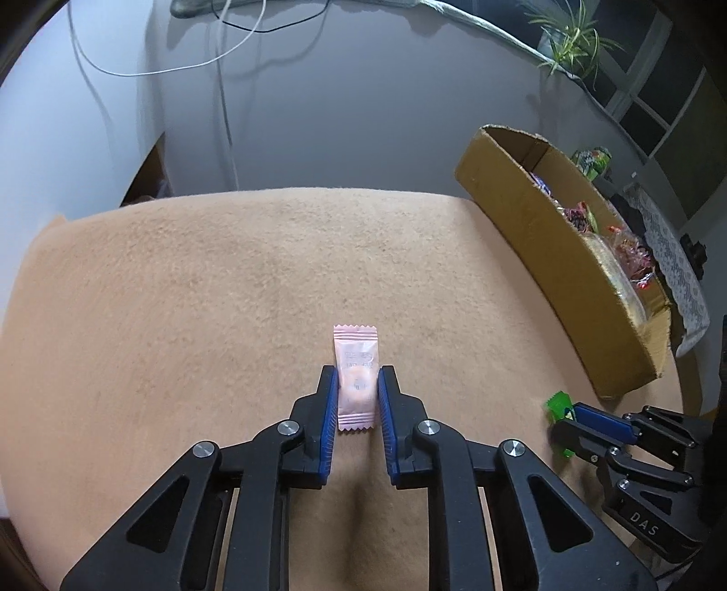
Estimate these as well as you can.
(1) Please verify whether the lens is less than 7cm from pixel (280, 244).
Solution: no
(2) Pixel (158, 264) — depth?
Solution: Depth: 13.6cm.
(3) Which is farther away in this picture, pixel (272, 241) or pixel (134, 368)?
Solution: That would be pixel (272, 241).
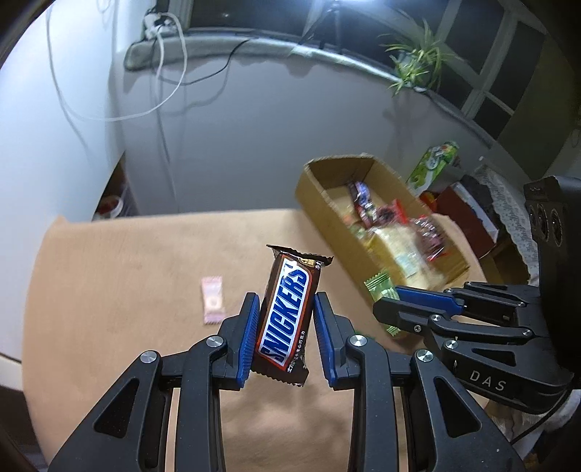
(4) Please verify whether the lens is less than 20cm from pixel (272, 236).
Solution: no
(5) Pixel (411, 307) — depth?
Solution: Depth: 12.5cm.
(6) Which is farther away in this picture, pixel (162, 94) or pixel (336, 397)?
Solution: That would be pixel (162, 94).
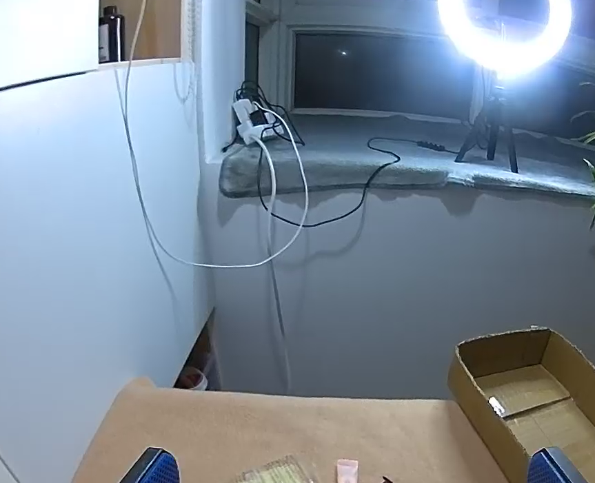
(7) Please verify whether the lens is less than 20cm from pixel (156, 405).
Solution: no
(8) Pixel (312, 346) — depth?
Solution: Depth: 92.4cm.
(9) Which is farther away in this picture, pixel (98, 163) or pixel (349, 466)?
Solution: That would be pixel (98, 163).
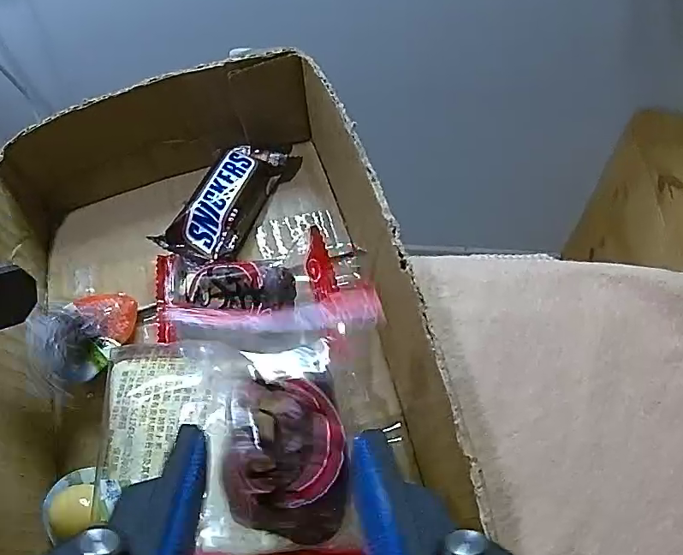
(10) Please verify whether the lens is less than 30cm from pixel (378, 92).
Solution: no
(11) Pixel (325, 129) — depth?
Solution: Depth: 23.1cm.
(12) Which is farther away in this picture, pixel (316, 472) or pixel (542, 119)?
Solution: That would be pixel (542, 119).
